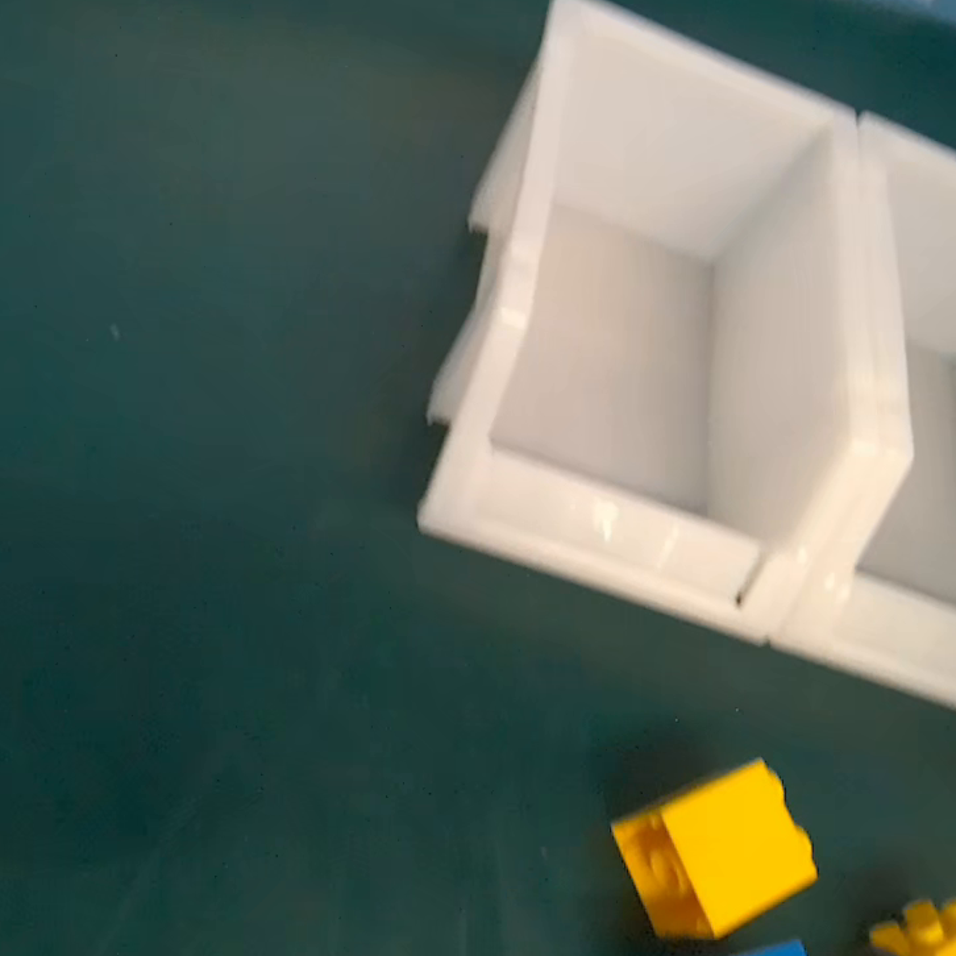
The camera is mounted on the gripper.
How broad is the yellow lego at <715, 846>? roughly 0.048 m
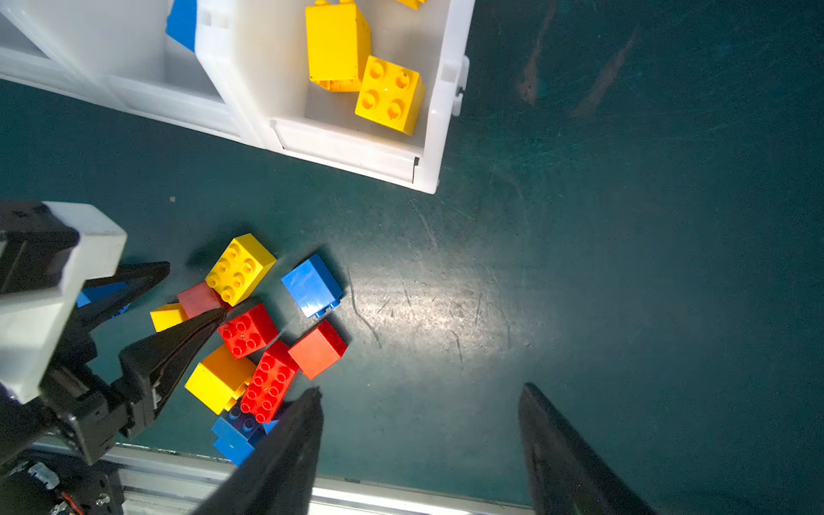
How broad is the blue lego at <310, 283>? roughly 0.036 m
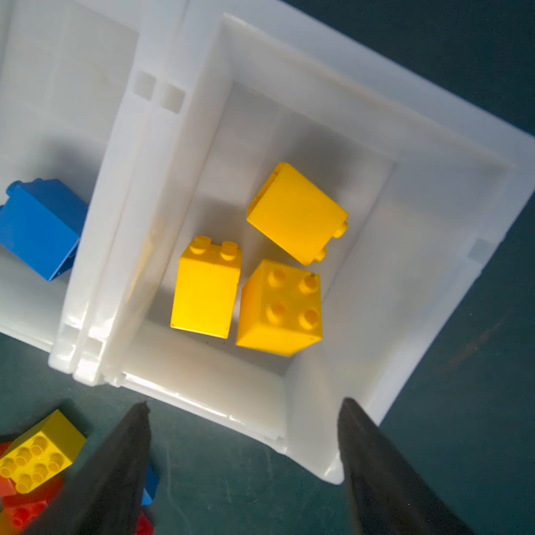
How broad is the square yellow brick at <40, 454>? roughly 0.035 m
